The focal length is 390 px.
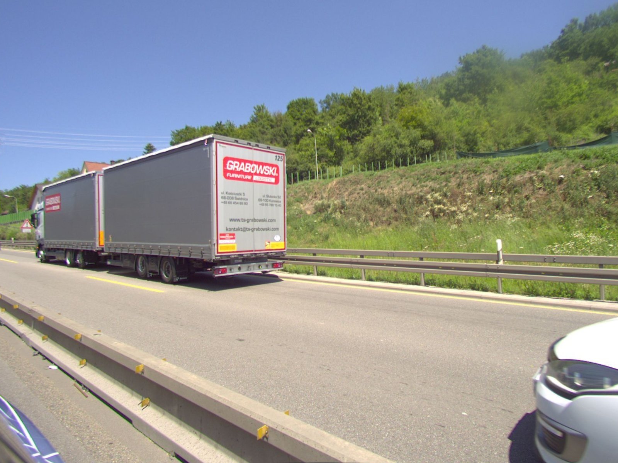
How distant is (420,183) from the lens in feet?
85.9

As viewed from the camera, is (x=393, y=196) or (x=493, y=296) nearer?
(x=493, y=296)

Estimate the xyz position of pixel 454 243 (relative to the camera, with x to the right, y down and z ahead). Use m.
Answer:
(6.90, 0.56, 17.98)

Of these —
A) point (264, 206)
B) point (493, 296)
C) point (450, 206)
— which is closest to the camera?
point (493, 296)

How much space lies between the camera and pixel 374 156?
4435cm

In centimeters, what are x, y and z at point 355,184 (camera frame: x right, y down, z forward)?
(361, -353, 2954)

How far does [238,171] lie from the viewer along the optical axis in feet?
30.1

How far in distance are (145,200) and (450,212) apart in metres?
15.9

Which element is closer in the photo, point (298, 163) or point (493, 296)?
point (493, 296)

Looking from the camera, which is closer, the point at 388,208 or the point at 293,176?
the point at 293,176

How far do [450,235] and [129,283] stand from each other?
47.3 feet

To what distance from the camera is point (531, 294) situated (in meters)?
8.51

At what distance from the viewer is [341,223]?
25763 mm

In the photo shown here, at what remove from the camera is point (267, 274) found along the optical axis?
9.96 meters

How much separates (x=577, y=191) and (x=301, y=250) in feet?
52.8

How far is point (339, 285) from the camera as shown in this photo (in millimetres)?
10994

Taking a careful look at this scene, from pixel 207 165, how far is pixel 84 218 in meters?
9.59

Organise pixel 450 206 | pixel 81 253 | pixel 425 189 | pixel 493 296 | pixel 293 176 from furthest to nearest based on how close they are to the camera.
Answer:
pixel 425 189
pixel 450 206
pixel 81 253
pixel 293 176
pixel 493 296

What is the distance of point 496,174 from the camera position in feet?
77.4

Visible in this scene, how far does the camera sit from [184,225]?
36.1 feet

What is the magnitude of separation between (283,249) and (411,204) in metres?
15.8

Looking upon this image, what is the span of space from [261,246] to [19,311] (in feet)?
15.8

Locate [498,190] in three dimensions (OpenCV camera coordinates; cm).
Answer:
(1098, -233, 2191)
